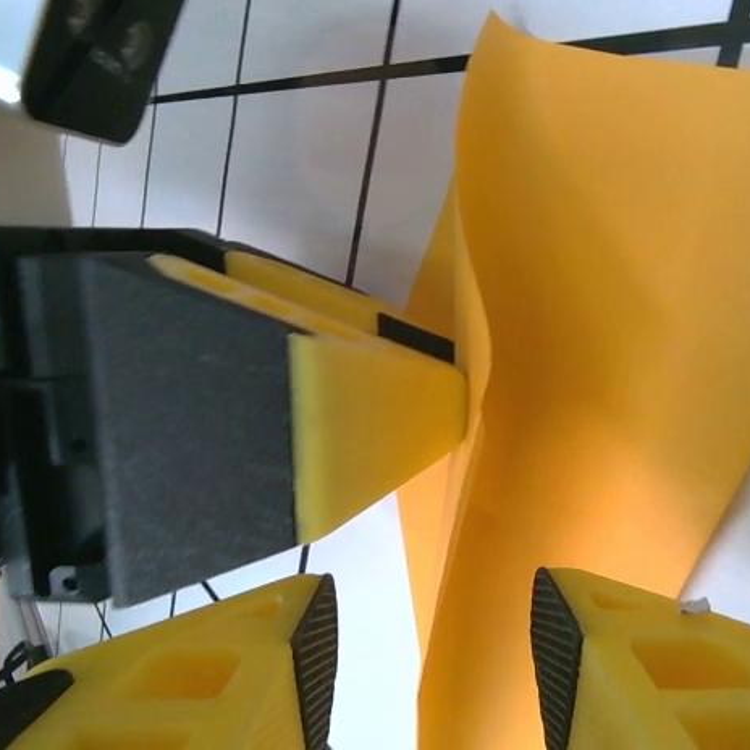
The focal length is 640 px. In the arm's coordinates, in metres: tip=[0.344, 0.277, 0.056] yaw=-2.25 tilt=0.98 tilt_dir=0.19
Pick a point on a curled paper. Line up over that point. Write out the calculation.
Curled paper: at (632, 298)
Where the gripper would land: (610, 561)
Error right in the image ≈ 0.009 m
Error up in the image ≈ 0.050 m
Image right, in the arm's axes = (cos(yaw), sin(yaw)) = (cos(-2.25), sin(-2.25)) = (-0.628, -0.778)
Image up, in the arm's axes = (-sin(yaw), cos(yaw)) = (0.778, -0.628)
Move = error right × image right + error up × image up = 0.009 × (-0.628, -0.778) + 0.050 × (0.778, -0.628) = (0.033, -0.038) m
Target = tip + move = (0.344, 0.277) + (0.033, -0.038) = (0.377, 0.239) m
Length of the move = √(0.033² + (-0.038)²) = 0.050 m
Lined up before moving (within 0.02 m)? 0.050 ≥ 0.02, so no
